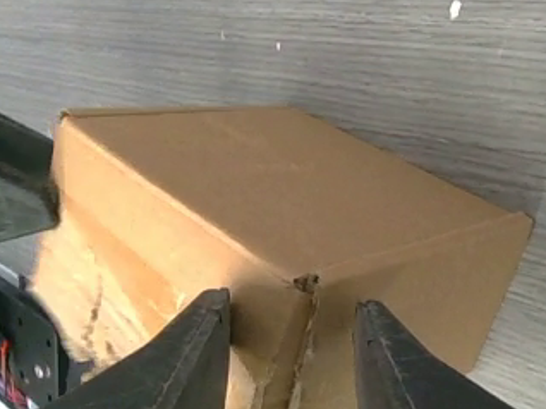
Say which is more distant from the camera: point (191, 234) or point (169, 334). point (191, 234)
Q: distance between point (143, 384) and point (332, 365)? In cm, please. 7.5 cm
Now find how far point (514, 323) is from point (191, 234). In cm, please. 11.6 cm
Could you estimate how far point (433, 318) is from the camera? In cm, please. 18.7 cm
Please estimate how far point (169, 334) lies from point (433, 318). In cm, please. 9.6 cm
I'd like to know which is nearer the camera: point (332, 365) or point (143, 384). point (143, 384)
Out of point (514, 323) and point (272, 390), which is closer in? point (272, 390)
